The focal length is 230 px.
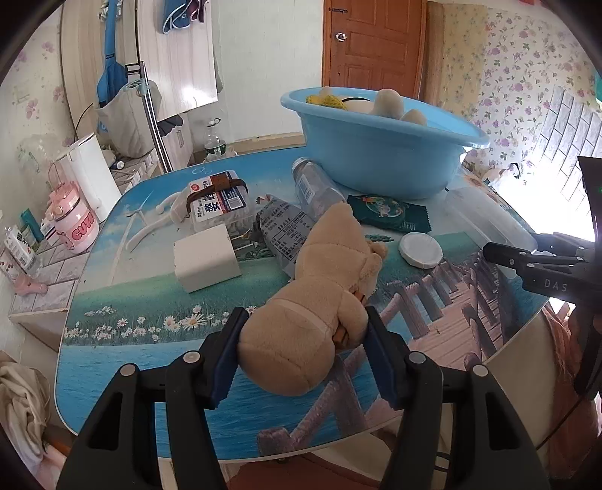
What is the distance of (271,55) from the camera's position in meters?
1.115

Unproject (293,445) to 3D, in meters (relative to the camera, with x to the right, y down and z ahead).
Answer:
(-0.005, 0.100, 0.088)

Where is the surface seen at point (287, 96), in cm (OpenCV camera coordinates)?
(-1.7, -17.8, 22.1)

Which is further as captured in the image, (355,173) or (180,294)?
(355,173)

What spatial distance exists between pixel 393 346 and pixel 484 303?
0.128 m

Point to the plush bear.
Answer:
(320, 286)

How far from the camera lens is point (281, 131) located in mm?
1575

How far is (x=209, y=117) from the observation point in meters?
1.328

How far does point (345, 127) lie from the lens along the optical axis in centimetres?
17.1

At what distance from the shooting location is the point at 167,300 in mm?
151

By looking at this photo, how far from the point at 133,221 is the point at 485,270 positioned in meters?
0.384

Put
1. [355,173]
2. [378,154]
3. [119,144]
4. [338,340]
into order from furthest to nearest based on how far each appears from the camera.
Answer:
[119,144], [355,173], [378,154], [338,340]

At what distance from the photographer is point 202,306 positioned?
14.9 centimetres

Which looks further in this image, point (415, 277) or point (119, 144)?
point (119, 144)

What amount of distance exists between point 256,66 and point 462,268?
1.651m

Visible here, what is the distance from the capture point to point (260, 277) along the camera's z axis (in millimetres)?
167

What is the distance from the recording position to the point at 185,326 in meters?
0.137

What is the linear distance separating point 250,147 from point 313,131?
5.168 feet

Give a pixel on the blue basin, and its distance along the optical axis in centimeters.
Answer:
(380, 150), 17.7 centimeters
